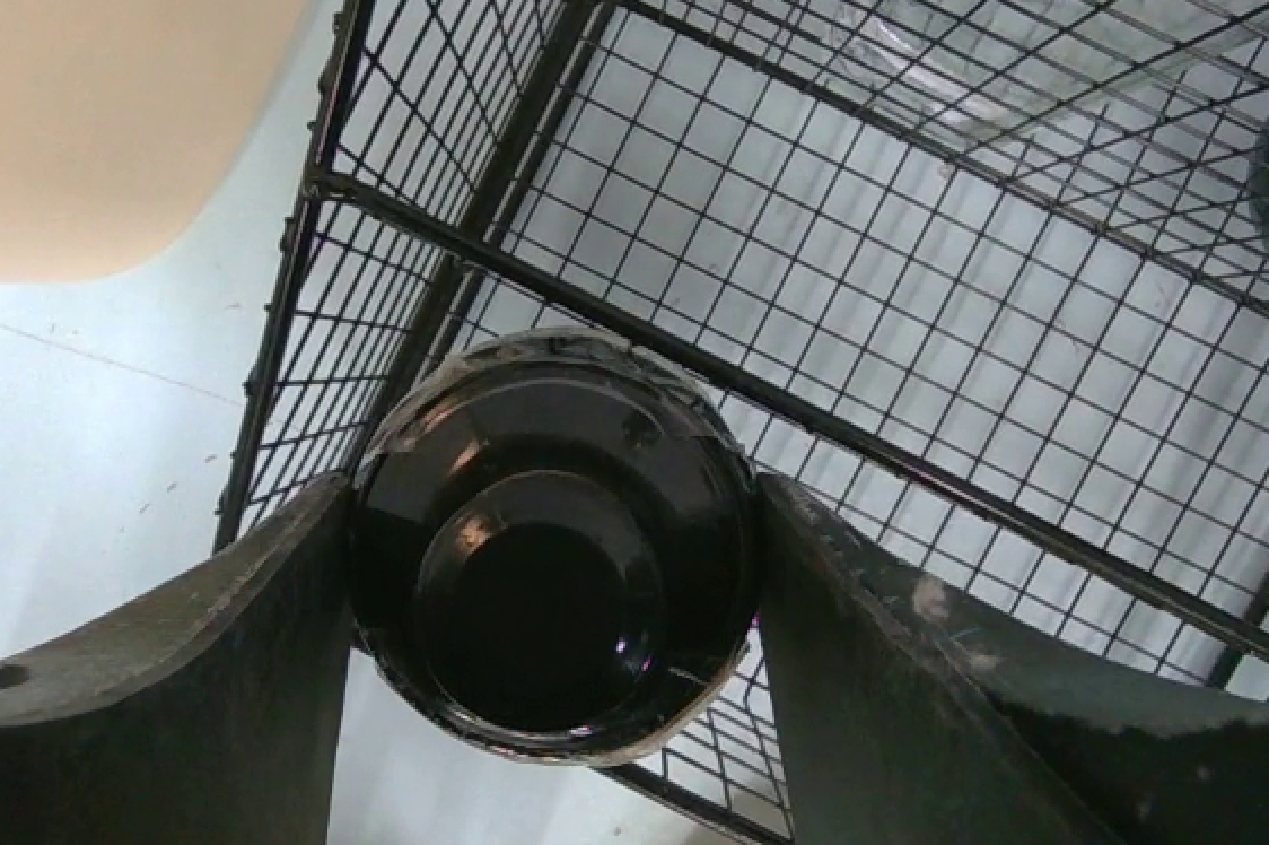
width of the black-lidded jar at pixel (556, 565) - 0.053m
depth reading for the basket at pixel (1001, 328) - 0.274m
